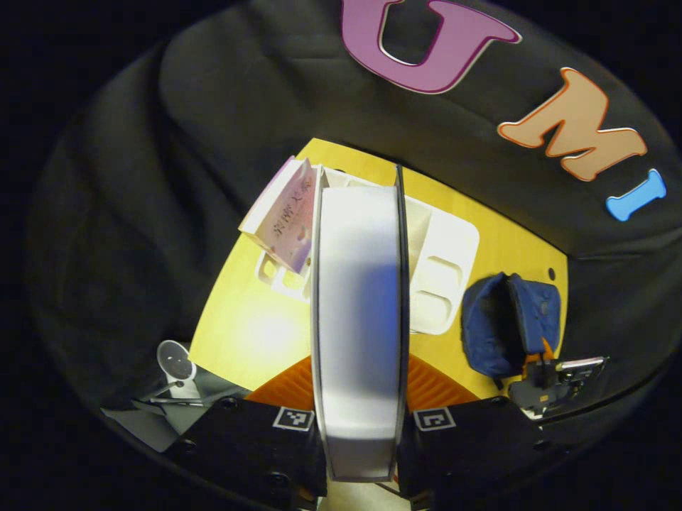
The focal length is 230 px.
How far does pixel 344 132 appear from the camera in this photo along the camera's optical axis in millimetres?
526

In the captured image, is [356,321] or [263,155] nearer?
[356,321]

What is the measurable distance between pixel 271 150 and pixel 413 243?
0.50 m

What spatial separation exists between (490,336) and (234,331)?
2.021ft

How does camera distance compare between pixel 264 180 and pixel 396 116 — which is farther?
pixel 264 180

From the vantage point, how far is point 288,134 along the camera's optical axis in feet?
1.79

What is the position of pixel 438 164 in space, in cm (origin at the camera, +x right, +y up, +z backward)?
(25.9, 28.5, -53.1)

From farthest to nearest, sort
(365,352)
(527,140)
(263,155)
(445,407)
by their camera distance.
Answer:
1. (263,155)
2. (527,140)
3. (365,352)
4. (445,407)

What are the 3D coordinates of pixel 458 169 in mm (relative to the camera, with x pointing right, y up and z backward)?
(312, 269, -515)

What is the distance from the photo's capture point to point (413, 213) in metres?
0.40

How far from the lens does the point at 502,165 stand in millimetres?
407

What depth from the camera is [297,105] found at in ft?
1.38

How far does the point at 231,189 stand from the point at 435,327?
75.5cm

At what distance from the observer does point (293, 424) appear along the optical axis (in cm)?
5.9

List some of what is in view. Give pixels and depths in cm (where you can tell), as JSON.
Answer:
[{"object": "small white round stand", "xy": [173, 358]}, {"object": "yellow table", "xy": [248, 333], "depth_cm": 43.0}, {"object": "white bookshelf", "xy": [447, 270], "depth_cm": 36.5}, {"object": "thick book", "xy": [359, 305], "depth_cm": 9.6}, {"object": "pink book", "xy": [287, 213], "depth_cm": 32.0}, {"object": "blue schoolbag", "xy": [507, 323], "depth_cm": 46.2}]

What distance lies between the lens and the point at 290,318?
0.45 meters

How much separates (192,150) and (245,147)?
0.16 meters

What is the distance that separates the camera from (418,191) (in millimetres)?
606
